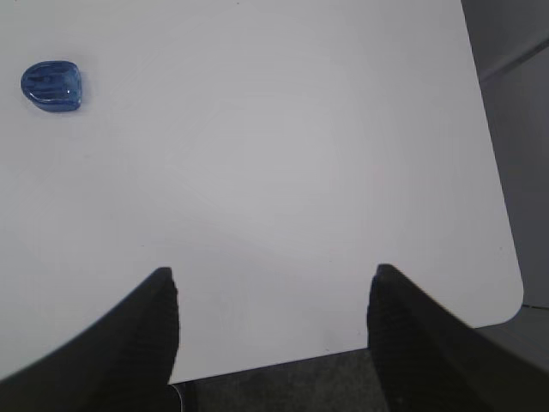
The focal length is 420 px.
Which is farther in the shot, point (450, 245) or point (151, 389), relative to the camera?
point (450, 245)

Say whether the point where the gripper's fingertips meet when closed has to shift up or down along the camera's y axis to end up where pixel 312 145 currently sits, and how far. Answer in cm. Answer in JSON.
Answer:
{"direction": "up", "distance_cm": 6.3}

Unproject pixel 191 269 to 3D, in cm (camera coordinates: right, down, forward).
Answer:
(-6.6, 6.2, 33.0)

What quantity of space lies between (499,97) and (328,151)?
38.2 centimetres

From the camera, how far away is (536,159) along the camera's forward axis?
1.826 feet

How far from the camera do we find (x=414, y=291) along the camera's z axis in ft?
0.326

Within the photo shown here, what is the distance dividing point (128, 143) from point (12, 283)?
0.431ft

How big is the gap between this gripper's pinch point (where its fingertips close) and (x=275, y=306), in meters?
0.226

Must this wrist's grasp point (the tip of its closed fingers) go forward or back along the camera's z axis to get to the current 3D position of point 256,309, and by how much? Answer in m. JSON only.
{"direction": "forward", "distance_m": 0.212}

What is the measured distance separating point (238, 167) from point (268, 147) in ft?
0.101

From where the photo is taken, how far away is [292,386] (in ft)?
3.437

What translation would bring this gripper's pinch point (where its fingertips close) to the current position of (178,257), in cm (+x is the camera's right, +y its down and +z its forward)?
(-7.5, 2.8, 20.9)

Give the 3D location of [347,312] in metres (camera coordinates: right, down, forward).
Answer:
(0.059, 0.101, 0.345)

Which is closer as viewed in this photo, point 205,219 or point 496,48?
point 205,219

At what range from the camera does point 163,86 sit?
0.351 metres

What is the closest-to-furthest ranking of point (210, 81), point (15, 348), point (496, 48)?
point (15, 348) < point (210, 81) < point (496, 48)

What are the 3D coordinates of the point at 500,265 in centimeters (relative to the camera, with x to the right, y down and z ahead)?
(19.8, 6.8, 37.6)

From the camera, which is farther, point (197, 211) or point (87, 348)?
point (197, 211)

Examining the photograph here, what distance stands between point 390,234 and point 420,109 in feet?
0.394

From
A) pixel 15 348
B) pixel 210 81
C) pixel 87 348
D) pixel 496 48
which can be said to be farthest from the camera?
pixel 496 48

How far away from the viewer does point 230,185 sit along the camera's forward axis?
346 mm

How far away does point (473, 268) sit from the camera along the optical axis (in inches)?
14.59

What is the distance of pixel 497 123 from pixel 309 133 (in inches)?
15.39

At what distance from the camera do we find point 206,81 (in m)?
0.358

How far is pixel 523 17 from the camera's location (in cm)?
54.5

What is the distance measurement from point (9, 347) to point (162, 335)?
0.879ft

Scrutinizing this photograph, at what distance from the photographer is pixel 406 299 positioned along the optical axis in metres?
0.095
